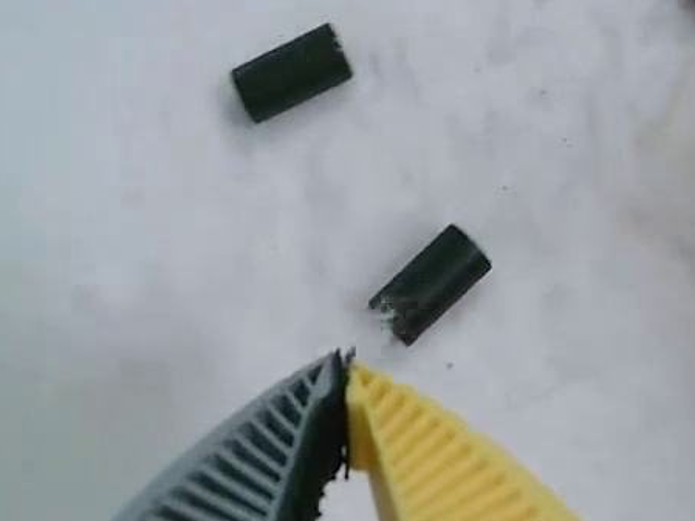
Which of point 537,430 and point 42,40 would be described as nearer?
point 537,430

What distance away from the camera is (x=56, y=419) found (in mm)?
240

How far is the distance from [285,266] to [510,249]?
0.072 metres

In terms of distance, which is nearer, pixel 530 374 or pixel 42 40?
pixel 530 374

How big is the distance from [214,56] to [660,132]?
149 mm

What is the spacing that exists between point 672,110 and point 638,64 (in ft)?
0.059

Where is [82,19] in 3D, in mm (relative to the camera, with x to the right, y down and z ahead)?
(-95, -87, 260)

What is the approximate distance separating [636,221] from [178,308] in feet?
0.486

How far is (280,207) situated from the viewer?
23.1 centimetres

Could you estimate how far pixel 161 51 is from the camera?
251 millimetres

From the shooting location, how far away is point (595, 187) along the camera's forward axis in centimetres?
20.9

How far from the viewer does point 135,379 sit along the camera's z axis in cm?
23.5

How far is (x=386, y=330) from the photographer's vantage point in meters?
0.218

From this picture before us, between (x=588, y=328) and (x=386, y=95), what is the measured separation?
98 mm

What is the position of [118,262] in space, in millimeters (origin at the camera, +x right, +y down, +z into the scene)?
(-77, 1, 243)

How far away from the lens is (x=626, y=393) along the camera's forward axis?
0.199 m

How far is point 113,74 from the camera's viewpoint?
0.254m

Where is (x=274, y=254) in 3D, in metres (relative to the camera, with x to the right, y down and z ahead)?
(-0.024, -0.002, 0.229)

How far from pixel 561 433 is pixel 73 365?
0.524ft

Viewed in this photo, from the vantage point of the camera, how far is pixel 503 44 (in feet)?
0.728
